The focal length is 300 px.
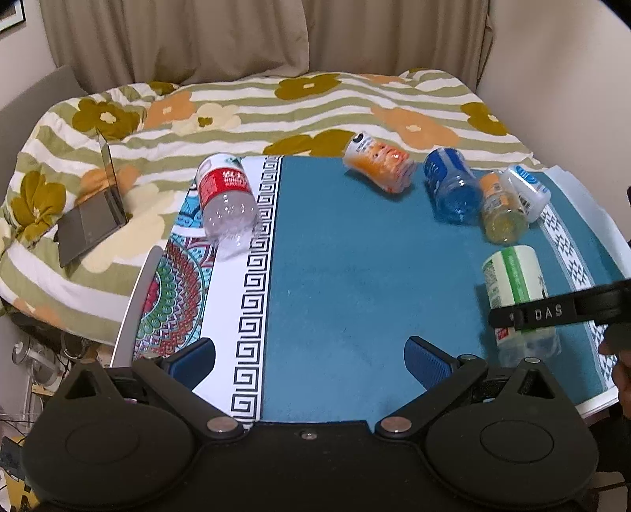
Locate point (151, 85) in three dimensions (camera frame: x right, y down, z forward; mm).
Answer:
(-825, -985, 1139)

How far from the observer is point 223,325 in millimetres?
273

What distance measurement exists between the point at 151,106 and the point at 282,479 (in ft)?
4.86

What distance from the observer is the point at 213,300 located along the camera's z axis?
11.37 inches

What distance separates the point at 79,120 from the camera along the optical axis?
30.76 inches

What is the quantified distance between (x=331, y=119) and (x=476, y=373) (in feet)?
2.82

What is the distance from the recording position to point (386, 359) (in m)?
0.25

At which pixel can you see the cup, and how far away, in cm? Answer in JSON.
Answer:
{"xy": [515, 284], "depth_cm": 21.1}

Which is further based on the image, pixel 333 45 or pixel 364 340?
pixel 333 45

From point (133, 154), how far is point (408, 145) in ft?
2.92

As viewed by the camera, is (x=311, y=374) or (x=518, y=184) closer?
(x=311, y=374)

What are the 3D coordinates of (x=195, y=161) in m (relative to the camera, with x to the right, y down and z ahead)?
(-0.328, -0.323, 0.762)

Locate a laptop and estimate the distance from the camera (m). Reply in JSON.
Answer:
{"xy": [92, 208], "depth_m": 0.664}

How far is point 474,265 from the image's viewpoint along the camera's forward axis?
1.005 ft

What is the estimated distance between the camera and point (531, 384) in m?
0.07

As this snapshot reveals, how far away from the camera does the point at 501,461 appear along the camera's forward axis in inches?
1.62

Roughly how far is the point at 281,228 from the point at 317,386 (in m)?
0.19

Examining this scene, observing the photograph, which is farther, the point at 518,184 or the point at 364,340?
the point at 518,184

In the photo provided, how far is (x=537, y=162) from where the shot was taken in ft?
2.24
